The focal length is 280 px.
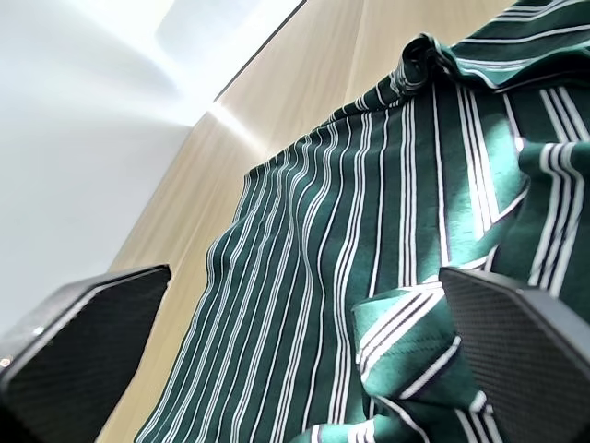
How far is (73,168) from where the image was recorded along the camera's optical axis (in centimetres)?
64.9

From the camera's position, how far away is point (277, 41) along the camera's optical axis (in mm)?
594

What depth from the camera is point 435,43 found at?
16.8 centimetres

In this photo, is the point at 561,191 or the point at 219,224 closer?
the point at 561,191

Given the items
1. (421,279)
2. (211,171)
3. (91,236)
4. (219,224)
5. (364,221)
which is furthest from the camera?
(91,236)

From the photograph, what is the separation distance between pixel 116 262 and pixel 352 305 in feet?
2.163

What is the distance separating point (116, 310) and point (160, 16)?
970mm

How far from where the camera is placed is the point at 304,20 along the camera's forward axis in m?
0.527

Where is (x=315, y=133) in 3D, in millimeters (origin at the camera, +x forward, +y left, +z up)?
(272, -16, 105)

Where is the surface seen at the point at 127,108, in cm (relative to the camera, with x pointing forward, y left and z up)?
(75.3, 46.3, 35.6)

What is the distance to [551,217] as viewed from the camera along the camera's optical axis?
0.104 m

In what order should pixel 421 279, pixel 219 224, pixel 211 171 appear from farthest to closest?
pixel 211 171 > pixel 219 224 > pixel 421 279

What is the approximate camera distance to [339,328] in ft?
0.484

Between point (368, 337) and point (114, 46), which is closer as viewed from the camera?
point (368, 337)

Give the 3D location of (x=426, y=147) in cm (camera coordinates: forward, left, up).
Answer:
(16.8, -7.6, 5.6)

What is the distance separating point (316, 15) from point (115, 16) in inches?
24.66

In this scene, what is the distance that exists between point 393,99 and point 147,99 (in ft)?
2.714

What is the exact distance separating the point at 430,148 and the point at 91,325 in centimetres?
17.7

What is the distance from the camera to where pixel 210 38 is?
0.773 meters

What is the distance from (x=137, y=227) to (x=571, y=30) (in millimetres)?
758

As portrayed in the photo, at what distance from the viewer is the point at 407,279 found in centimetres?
13.5

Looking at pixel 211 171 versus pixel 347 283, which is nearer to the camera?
pixel 347 283

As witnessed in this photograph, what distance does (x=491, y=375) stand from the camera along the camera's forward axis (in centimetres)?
6.5
